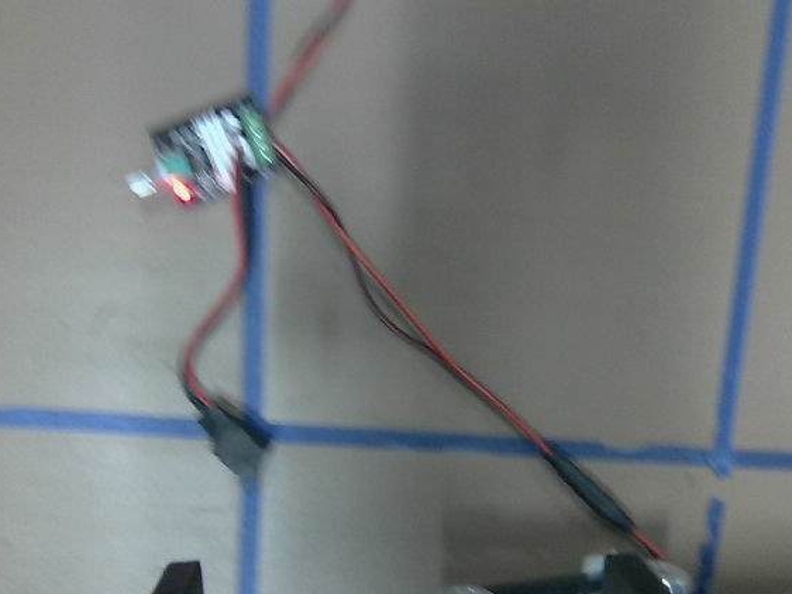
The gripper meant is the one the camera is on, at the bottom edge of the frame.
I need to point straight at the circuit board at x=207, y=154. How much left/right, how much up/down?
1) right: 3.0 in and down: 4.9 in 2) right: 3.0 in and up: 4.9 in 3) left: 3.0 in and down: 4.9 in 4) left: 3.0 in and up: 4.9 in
4
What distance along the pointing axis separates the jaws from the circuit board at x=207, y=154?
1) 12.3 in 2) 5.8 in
2
